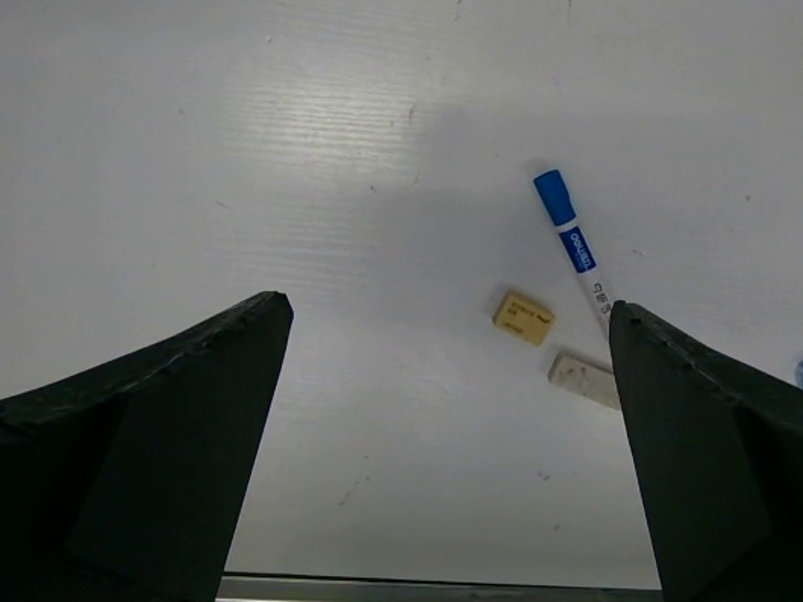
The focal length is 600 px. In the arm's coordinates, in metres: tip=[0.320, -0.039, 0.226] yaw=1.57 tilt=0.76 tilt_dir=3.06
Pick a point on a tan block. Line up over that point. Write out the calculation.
Tan block: pixel (523, 316)
Spot straight below the gripper: (432, 226)
Error right in the image ≈ 0.055 m
Error up in the image ≈ -0.054 m
Image right, in the arm's axes = (cos(yaw), sin(yaw)) = (cos(1.57), sin(1.57)) = (0.001, 1.000)
Image up, in the arm's axes = (-sin(yaw), cos(yaw)) = (-1.000, 0.001)
Move = error right * image right + error up * image up = 0.055 * (0.001, 1.000) + (-0.054) * (-1.000, 0.001) = (0.054, 0.055) m
Goal = tip + move = (0.320, -0.039) + (0.054, 0.055) = (0.374, 0.016) m
Distance to move = sqrt(0.054^2 + 0.055^2) = 0.077 m
Lined up already (within 0.02 m)? 0.077 >= 0.02, so no
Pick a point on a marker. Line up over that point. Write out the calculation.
Marker: pixel (571, 243)
Spot straight below the gripper: (432, 226)
Error right in the image ≈ 0.083 m
Error up in the image ≈ -0.009 m
Image right, in the arm's axes = (cos(yaw), sin(yaw)) = (cos(1.57), sin(1.57)) = (0.001, 1.000)
Image up, in the arm's axes = (-sin(yaw), cos(yaw)) = (-1.000, 0.001)
Move = error right * image right + error up * image up = 0.083 * (0.001, 1.000) + (-0.009) * (-1.000, 0.001) = (0.009, 0.083) m
Goal = tip + move = (0.320, -0.039) + (0.009, 0.083) = (0.329, 0.044) m
Distance to move = sqrt(0.009^2 + 0.083^2) = 0.083 m
Lined up already (within 0.02 m)? 0.083 >= 0.02, so no
